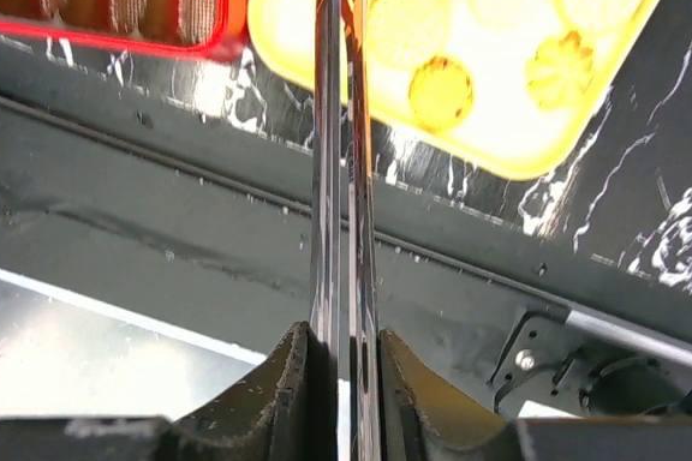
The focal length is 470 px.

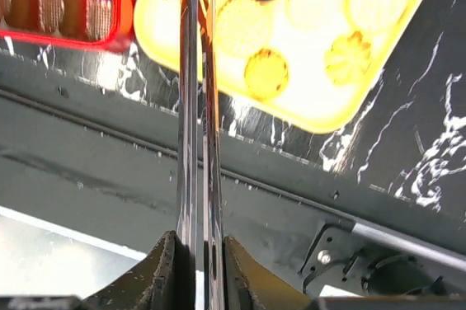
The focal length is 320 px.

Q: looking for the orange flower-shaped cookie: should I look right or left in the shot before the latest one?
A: right
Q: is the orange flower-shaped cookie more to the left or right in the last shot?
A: right
